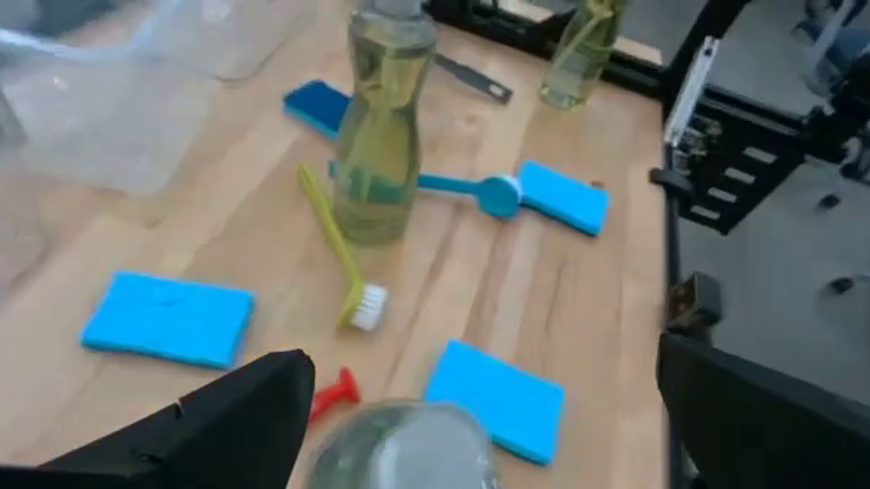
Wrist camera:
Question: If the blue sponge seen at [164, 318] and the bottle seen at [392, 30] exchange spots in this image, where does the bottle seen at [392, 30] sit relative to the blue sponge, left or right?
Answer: Left.

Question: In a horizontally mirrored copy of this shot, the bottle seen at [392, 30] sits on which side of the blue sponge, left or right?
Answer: Left.

